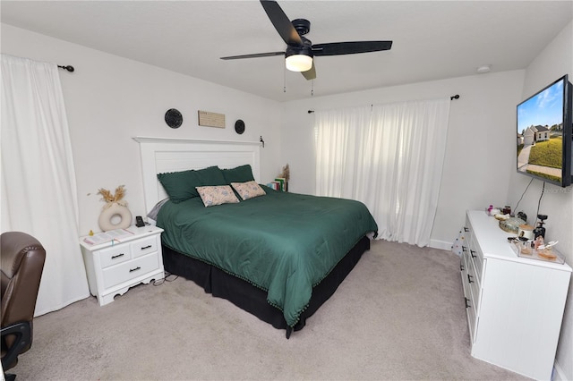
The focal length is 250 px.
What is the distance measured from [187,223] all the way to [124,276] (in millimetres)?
760

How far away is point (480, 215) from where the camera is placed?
2.72 meters

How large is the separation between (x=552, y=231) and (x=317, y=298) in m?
1.84

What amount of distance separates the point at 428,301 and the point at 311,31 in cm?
264

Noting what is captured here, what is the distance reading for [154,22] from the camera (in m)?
1.94

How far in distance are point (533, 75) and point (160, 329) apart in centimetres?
430

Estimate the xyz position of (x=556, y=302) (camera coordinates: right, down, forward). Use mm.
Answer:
(1621, 675, 1480)

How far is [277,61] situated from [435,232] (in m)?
3.19

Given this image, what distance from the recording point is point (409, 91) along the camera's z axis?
355 centimetres

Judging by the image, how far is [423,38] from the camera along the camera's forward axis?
2.15 metres

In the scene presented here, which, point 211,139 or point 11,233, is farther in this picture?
point 211,139

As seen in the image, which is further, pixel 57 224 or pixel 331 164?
pixel 331 164

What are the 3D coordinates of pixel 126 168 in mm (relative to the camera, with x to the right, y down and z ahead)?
(-1796, -247, 2771)

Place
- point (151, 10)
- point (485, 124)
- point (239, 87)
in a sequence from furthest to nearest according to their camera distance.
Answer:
point (239, 87)
point (485, 124)
point (151, 10)

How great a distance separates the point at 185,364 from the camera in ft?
5.41

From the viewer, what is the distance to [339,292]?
2496 mm

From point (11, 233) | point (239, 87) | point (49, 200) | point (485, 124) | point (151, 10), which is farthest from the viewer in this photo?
point (239, 87)

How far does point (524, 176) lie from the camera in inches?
101

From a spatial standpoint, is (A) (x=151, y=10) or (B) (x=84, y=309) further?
(B) (x=84, y=309)

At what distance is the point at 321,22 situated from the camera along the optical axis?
74.6 inches

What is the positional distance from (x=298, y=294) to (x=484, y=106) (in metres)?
3.29

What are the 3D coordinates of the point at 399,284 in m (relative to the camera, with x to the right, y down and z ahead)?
(1.20, 1.00, 2.62)

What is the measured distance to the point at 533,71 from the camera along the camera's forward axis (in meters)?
2.58
